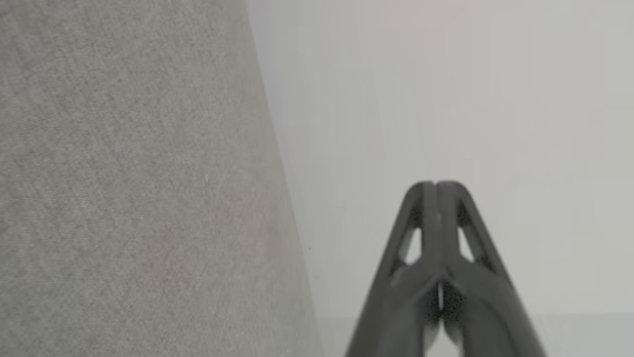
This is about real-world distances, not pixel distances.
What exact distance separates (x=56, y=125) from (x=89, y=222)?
0.040m

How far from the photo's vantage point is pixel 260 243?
1.225ft

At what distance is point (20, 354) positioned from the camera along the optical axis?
0.634 ft

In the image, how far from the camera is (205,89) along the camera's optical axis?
0.960ft

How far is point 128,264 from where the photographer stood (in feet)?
0.780

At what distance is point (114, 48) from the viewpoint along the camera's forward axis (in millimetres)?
222

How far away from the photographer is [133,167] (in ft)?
0.782

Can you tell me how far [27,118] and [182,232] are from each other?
0.104 metres

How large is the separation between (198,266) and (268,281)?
0.104m

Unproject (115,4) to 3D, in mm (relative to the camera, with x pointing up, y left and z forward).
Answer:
(72, 81, 222)

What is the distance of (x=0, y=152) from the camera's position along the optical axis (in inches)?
7.03

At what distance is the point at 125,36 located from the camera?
229 mm

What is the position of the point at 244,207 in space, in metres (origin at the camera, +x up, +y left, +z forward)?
(-0.017, 0.044, 0.343)

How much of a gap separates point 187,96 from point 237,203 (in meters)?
0.083

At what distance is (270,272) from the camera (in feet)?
1.285

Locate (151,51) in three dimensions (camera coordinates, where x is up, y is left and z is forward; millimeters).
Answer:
(58, 74, 245)
